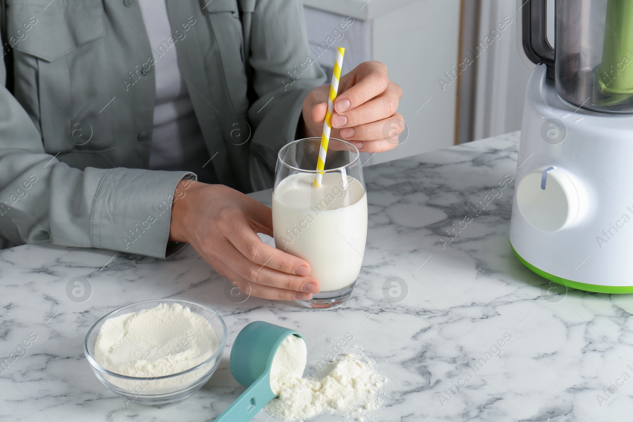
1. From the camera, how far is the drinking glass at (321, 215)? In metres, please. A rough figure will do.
0.70m.
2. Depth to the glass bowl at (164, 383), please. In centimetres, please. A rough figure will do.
62cm.
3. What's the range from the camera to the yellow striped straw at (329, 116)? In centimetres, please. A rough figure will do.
71cm.
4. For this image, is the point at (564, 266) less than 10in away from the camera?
No.
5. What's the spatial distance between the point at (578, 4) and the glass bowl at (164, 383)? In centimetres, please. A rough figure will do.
46cm.
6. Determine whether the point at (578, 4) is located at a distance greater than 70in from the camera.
No.
